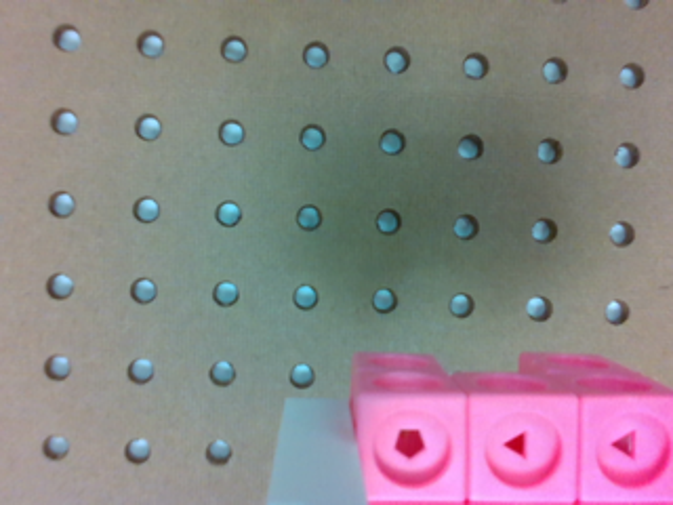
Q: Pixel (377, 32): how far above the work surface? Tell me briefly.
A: Measured up from the work surface, pixel (377, 32) is at 0.0cm.
